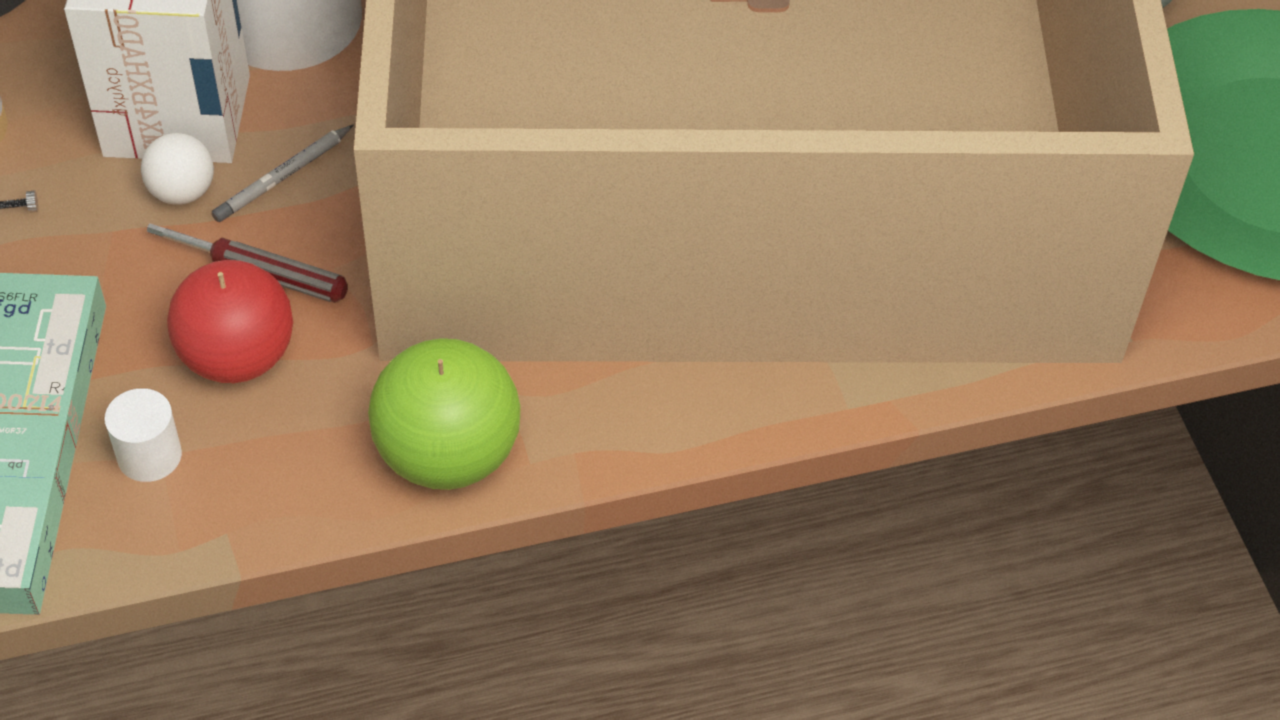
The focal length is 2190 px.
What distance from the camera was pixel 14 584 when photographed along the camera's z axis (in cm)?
105.4

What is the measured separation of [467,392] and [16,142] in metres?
0.36

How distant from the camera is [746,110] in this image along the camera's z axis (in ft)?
4.20

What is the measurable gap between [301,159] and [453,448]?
0.25 m

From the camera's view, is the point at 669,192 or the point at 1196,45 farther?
the point at 1196,45

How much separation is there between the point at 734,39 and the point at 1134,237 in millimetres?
318

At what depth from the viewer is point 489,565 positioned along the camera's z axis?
2.10m

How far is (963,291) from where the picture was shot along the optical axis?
1.13 m

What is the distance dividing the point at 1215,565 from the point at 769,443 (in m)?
1.10

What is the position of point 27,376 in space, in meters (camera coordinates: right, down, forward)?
(-0.315, 0.008, 1.126)

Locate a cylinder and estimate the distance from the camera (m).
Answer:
(143, 435), 1.096 m

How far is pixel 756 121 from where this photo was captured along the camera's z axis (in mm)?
1275

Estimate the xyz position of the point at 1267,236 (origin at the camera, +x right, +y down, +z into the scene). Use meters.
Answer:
(0.352, -0.069, 1.228)

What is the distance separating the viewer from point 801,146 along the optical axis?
104.2 cm

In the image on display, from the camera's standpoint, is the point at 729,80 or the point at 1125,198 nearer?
the point at 1125,198

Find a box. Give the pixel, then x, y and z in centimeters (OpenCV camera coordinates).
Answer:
(161, 71), at (-26.0, -15.7, 119.1)

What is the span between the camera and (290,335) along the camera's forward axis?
1146 millimetres

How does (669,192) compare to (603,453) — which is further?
(603,453)

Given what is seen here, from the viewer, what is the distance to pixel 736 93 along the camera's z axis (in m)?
1.29
